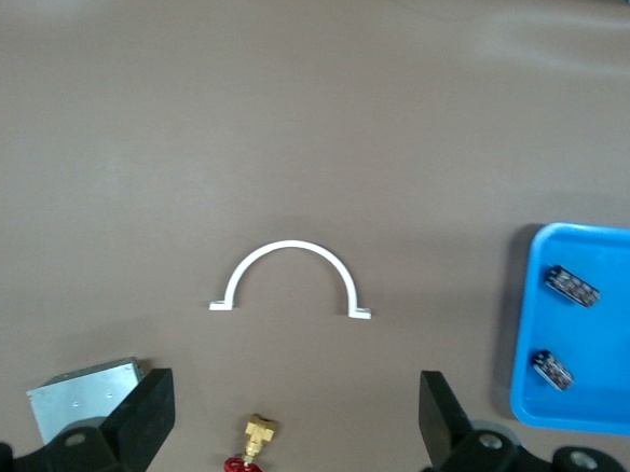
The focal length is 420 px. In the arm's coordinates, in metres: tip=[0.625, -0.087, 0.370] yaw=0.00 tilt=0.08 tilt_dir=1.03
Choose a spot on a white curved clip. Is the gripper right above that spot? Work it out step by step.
White curved clip: pixel (224, 305)
Spot straight below the gripper: (303, 277)
Offset right in the picture ≈ -0.097 m
Offset up in the picture ≈ -0.029 m
Picture right, in the arm's axes = (cos(yaw), sin(yaw)) = (cos(0.00), sin(0.00)) = (1.000, 0.000)
Picture up, in the arm's axes = (-sin(yaw), cos(yaw)) = (0.000, 1.000)
Move = offset right * picture right + offset up * picture up = -0.097 * (1.000, 0.000) + (-0.029) * (0.000, 1.000) = (-0.097, -0.029) m
Goal = tip + move = (0.625, -0.087) + (-0.097, -0.029) = (0.528, -0.116) m
Distance to move = sqrt((-0.097)^2 + (-0.029)^2) = 0.101 m
Lined up (within 0.02 m)? 0.101 >= 0.02, so no
